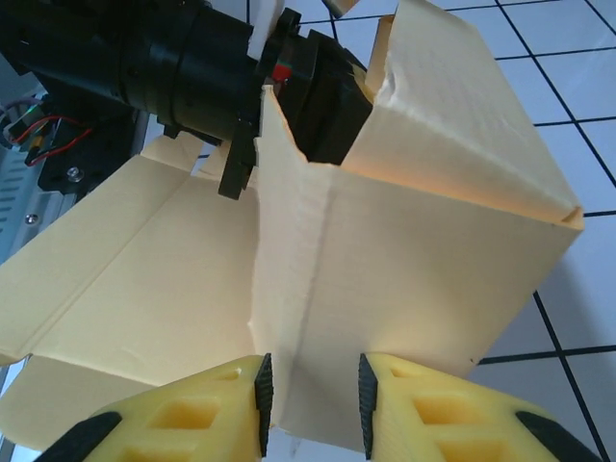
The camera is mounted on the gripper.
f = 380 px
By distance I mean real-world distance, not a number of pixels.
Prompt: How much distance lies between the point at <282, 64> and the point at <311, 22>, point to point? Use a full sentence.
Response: distance from the point at <282, 64> to the point at <311, 22> is roughly 0.354 meters

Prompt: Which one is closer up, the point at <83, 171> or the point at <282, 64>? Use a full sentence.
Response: When the point at <83, 171> and the point at <282, 64> are compared by distance to the camera, the closer is the point at <282, 64>.

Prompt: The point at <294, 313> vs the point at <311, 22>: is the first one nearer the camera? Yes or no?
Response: Yes.

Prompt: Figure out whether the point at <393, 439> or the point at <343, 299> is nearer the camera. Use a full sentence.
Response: Looking at the point at <343, 299> and the point at <393, 439>, what sits nearer the lens is the point at <393, 439>.

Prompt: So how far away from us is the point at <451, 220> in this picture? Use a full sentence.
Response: The camera is separated from the point at <451, 220> by 0.069 meters.

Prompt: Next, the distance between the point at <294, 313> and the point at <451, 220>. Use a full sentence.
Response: Between the point at <294, 313> and the point at <451, 220>, the distance is 0.041 meters.

